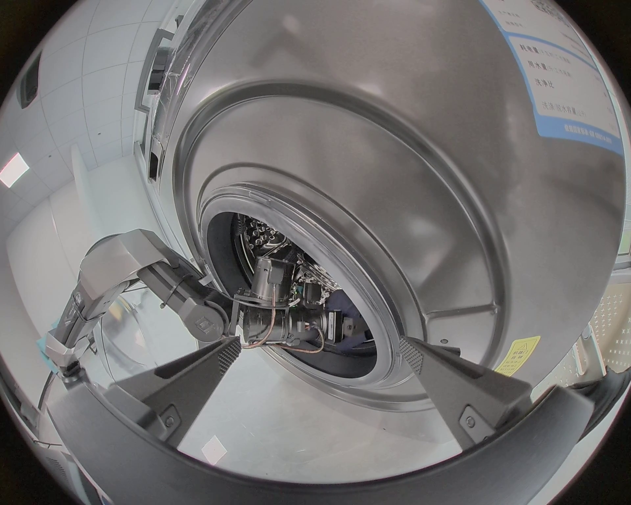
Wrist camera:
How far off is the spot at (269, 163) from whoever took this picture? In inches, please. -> approx. 3.9 in
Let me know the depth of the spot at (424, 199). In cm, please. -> approx. 6.0 cm
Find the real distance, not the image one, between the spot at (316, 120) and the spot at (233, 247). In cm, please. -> approx. 28.3 cm
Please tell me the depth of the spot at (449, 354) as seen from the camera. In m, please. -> approx. 0.062 m
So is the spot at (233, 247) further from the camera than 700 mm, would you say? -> no
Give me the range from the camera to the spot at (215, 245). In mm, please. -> approx. 249 mm
